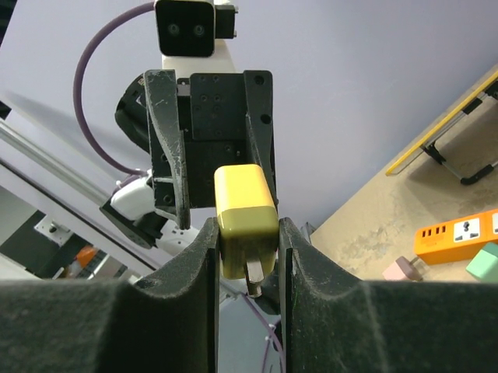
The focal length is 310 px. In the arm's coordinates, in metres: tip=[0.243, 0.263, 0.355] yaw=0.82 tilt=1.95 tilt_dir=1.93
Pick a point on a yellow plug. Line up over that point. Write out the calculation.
Yellow plug: at (246, 209)
Going straight down, the gripper lands at: (251, 222)
Offset right in the picture: about 0.007 m
Offset up in the picture: about -0.012 m, ignoring height (the point only appears above the landing spot because of the viewpoint)
Picture right, in the arm's axes = (cos(yaw), sin(yaw)) = (cos(0.82), sin(0.82)) = (0.682, 0.731)
Picture up, in the arm's axes = (-sin(yaw), cos(yaw)) = (-0.731, 0.682)
Move = offset right * picture right + offset up * picture up = 0.007 * (0.682, 0.731) + (-0.012) * (-0.731, 0.682) = (0.014, -0.003) m
Target = tip + move = (0.243, 0.263) + (0.014, -0.003) = (0.257, 0.260) m
Length of the move = sqrt(0.014^2 + (-0.003)^2) = 0.014 m
Lined up to begin with (within 0.02 m)? 0.014 < 0.02, so yes
